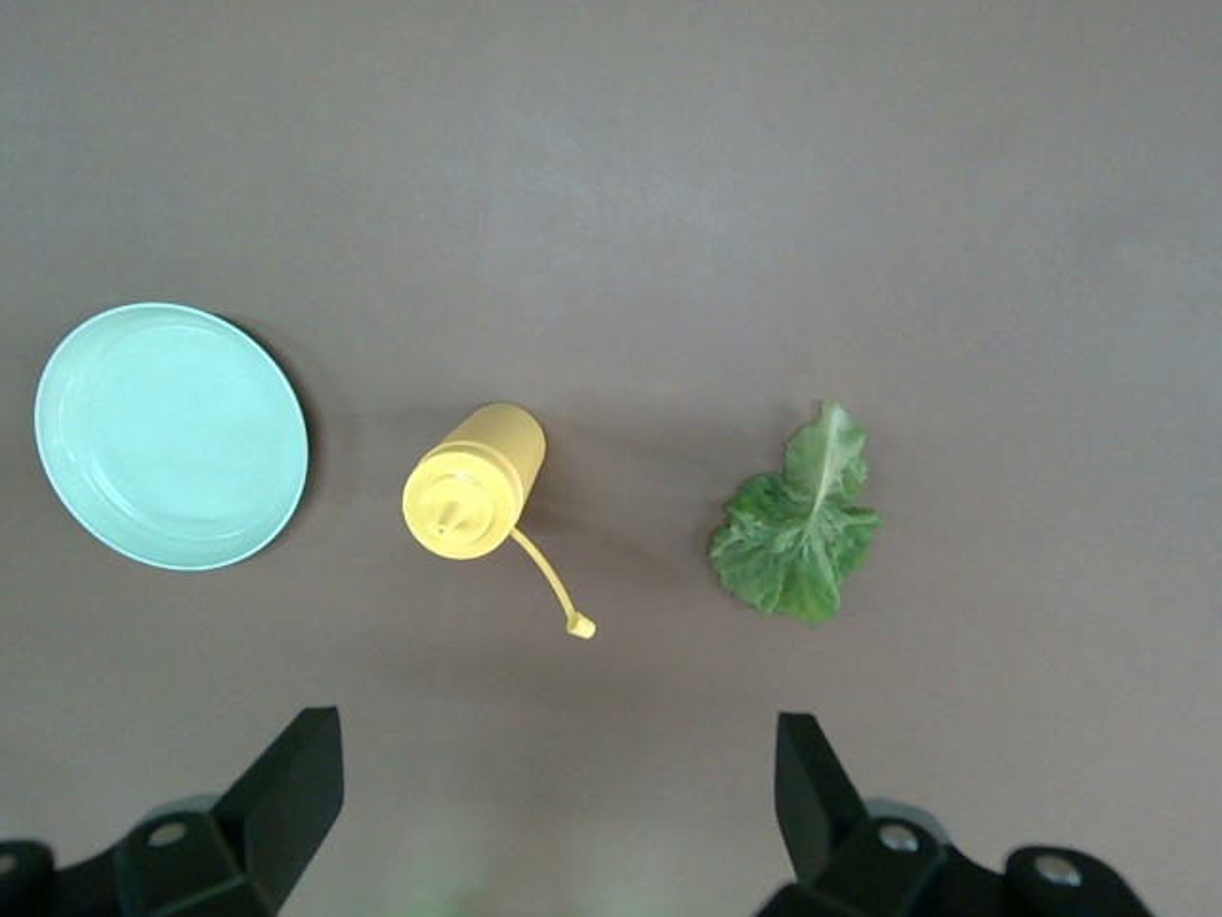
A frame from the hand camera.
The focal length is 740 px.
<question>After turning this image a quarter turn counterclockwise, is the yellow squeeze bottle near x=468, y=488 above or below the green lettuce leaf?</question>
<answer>below</answer>
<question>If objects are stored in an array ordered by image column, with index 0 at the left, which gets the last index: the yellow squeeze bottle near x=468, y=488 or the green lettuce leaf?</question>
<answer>the green lettuce leaf</answer>
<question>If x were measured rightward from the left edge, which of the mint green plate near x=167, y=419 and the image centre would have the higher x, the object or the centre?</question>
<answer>the centre</answer>
